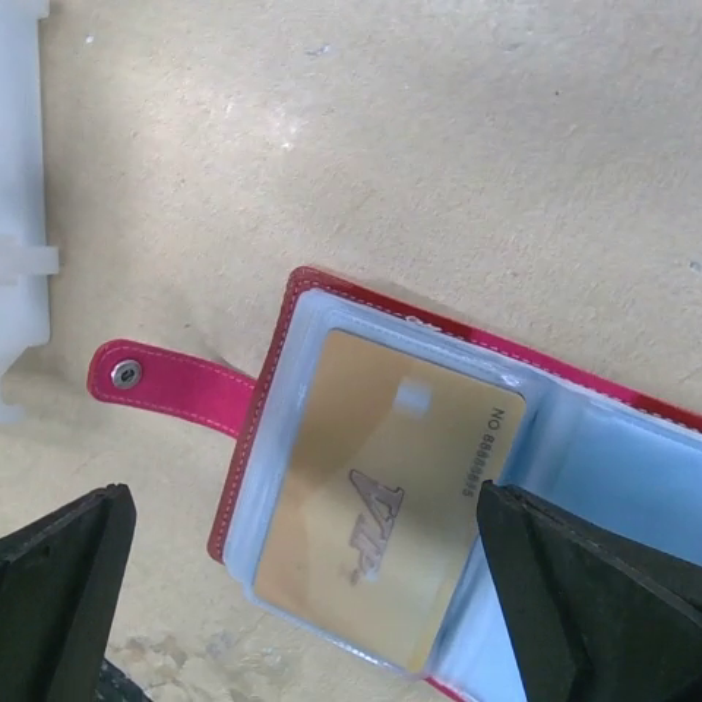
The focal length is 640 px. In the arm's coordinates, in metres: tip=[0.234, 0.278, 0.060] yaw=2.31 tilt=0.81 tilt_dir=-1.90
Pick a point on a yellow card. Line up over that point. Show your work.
Yellow card: at (405, 438)
Where the gripper would land: (356, 485)
Error right in the image ≈ 0.014 m
Error up in the image ≈ 0.014 m
Image right, in the arm's axes = (cos(yaw), sin(yaw)) = (cos(2.31), sin(2.31)) = (-0.674, 0.739)
Image up, in the arm's axes = (-sin(yaw), cos(yaw)) = (-0.739, -0.674)
Move = error right × image right + error up × image up = 0.014 × (-0.674, 0.739) + 0.014 × (-0.739, -0.674) = (-0.020, 0.001) m
New position = tip + move = (0.234, 0.278) + (-0.020, 0.001) = (0.214, 0.279) m
Distance to move = √((-0.020)² + 0.001²) = 0.02002 m
Lined up before moving (within 0.02 m)? 0.02002 ≥ 0.02, so no
